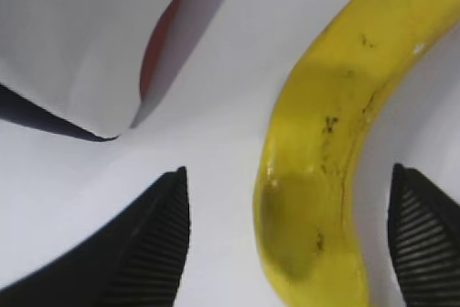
Horizontal alignment with the banana seen at x=362, y=84 requires moving which way, left or right?
1) left 2) right
-> 2
Report the distance the banana seen at x=362, y=84 lies ahead of the fingertips along the gripper's heading.
1) 2.0 inches 2) 1.4 inches
-> 2
